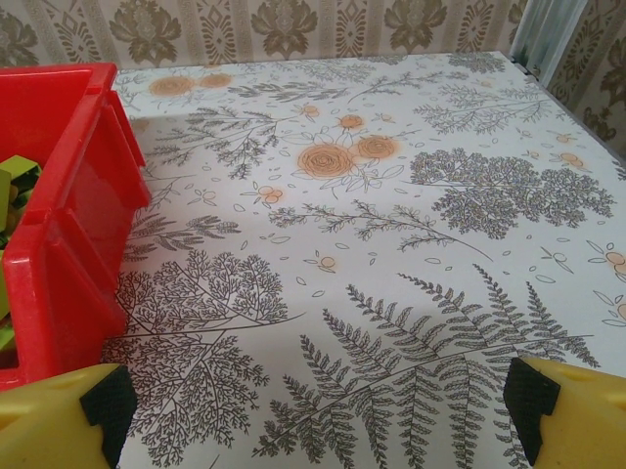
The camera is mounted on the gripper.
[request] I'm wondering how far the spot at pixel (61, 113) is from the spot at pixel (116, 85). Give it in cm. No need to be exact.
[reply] 16 centimetres
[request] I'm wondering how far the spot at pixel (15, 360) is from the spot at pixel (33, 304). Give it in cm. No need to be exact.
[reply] 8 centimetres
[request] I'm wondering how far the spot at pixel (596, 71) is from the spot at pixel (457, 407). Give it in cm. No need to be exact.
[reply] 38 centimetres
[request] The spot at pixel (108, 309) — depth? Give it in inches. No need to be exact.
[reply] 6 inches
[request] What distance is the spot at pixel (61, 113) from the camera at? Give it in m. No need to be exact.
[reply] 0.21 metres
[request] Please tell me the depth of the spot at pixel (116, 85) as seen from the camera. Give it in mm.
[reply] 353 millimetres
